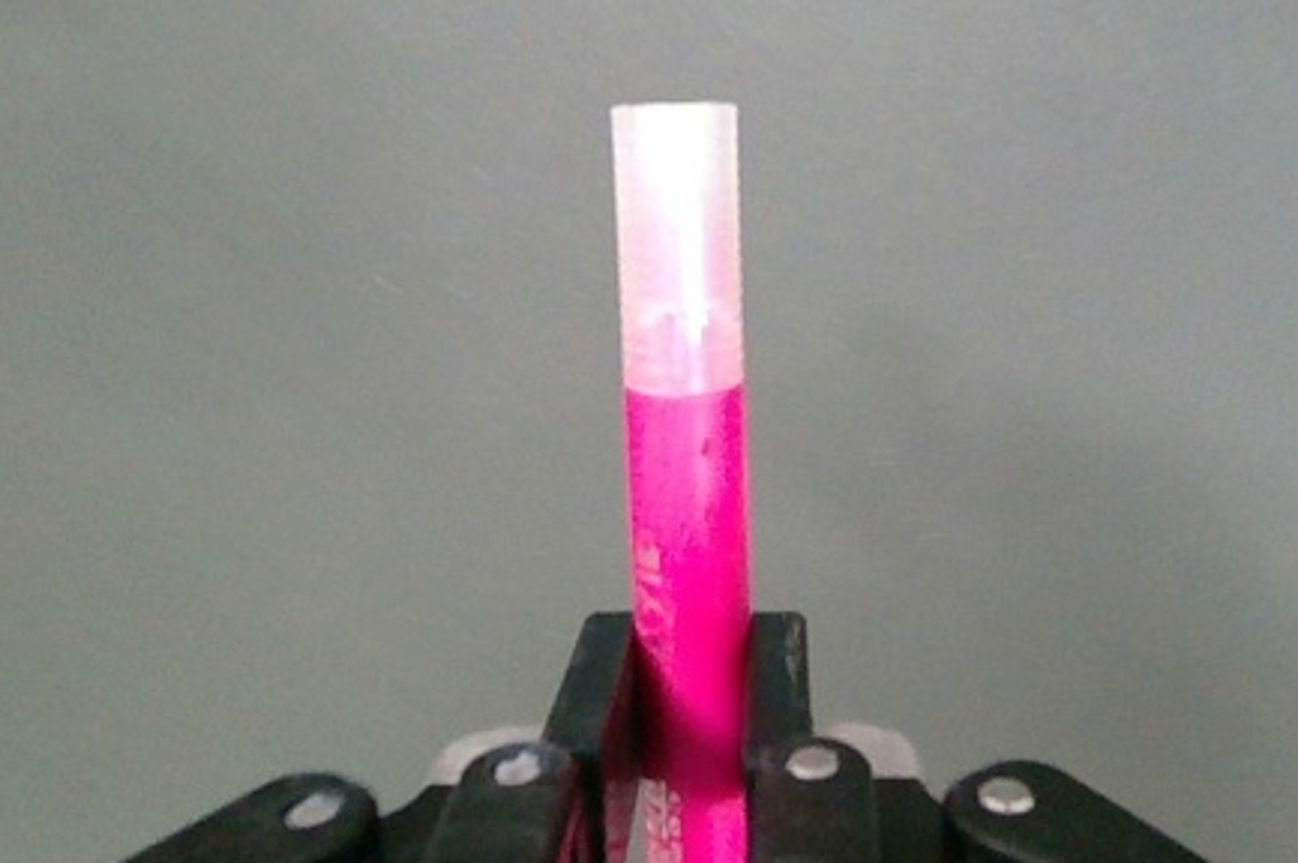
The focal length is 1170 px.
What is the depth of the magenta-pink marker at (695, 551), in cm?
15.0
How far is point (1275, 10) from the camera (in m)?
0.355
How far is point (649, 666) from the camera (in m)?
0.148
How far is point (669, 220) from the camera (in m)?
0.139
